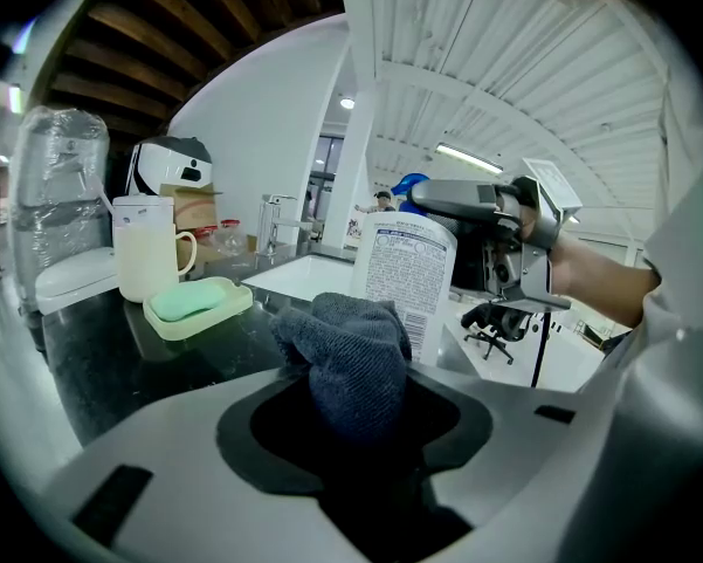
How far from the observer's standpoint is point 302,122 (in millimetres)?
922

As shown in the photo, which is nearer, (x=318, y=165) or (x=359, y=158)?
(x=359, y=158)

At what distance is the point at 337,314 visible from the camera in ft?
0.329

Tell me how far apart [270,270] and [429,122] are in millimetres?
3144

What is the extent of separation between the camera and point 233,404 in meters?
0.062

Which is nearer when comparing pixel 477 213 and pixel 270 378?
pixel 270 378

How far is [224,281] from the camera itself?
232 millimetres

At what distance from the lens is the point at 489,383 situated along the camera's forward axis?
67 mm

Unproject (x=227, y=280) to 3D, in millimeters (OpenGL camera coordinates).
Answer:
(-188, 1, -237)

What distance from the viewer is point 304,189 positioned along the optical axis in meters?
1.133

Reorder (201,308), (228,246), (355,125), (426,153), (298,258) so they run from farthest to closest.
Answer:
(426,153)
(355,125)
(228,246)
(298,258)
(201,308)

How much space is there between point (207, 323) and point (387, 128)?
3.598 metres

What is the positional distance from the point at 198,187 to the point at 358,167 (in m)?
1.508

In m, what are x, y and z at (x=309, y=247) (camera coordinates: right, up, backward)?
(-0.190, 0.153, -0.778)

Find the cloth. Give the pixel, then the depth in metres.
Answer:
(351, 357), 0.078 metres

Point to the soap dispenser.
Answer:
(406, 272)

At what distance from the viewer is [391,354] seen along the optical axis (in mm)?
81

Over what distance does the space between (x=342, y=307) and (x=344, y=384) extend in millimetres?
42

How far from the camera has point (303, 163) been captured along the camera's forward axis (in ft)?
3.315
